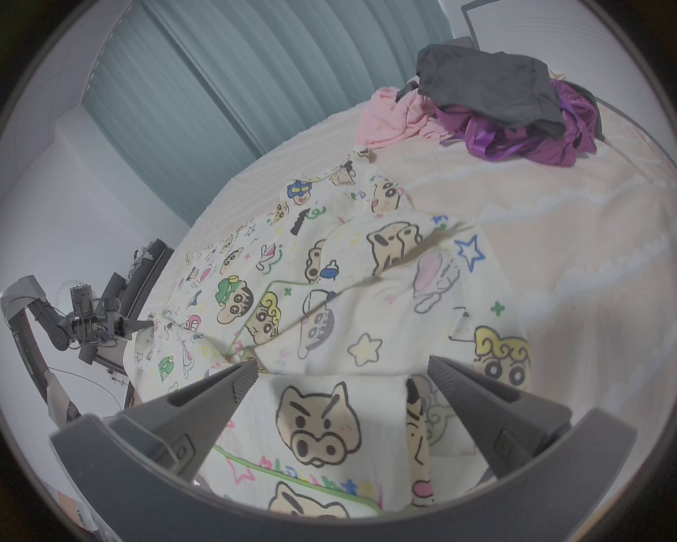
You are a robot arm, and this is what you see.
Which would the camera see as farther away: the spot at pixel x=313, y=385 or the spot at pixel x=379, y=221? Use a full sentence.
Of the spot at pixel x=313, y=385 and the spot at pixel x=379, y=221, the camera is farther from the spot at pixel x=379, y=221.
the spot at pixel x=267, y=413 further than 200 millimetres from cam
No
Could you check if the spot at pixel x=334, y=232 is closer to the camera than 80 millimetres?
No
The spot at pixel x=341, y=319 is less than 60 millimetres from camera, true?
No
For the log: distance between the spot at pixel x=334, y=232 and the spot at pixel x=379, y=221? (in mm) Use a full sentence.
The real-world distance between the spot at pixel x=334, y=232 and the spot at pixel x=379, y=221 is approximately 46 millimetres.
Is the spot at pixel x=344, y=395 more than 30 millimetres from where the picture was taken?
Yes
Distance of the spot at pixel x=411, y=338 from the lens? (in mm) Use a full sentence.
Measured from the camera, the spot at pixel x=411, y=338 is 92 millimetres away.
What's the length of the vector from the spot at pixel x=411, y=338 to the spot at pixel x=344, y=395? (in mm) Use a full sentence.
Measured in 3D, the distance from the spot at pixel x=411, y=338 to the spot at pixel x=344, y=395 is 46 millimetres.
